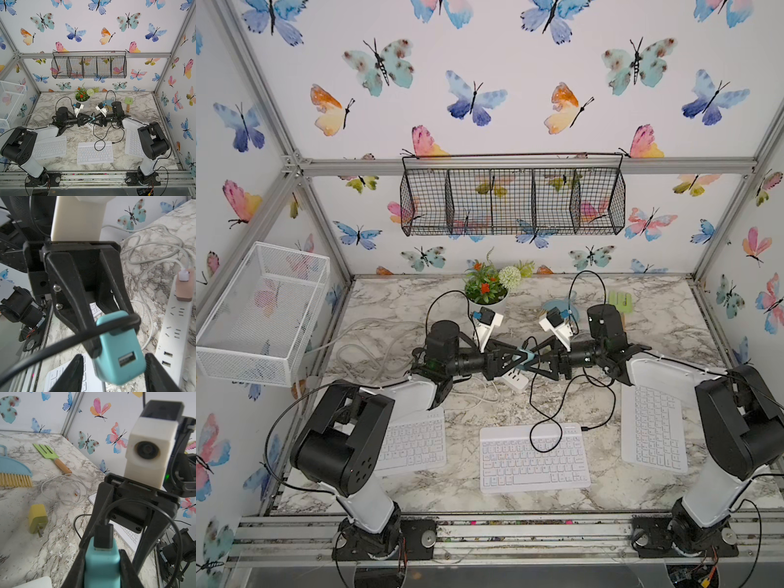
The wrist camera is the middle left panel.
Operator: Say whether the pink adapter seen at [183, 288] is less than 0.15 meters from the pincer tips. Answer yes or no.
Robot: No.
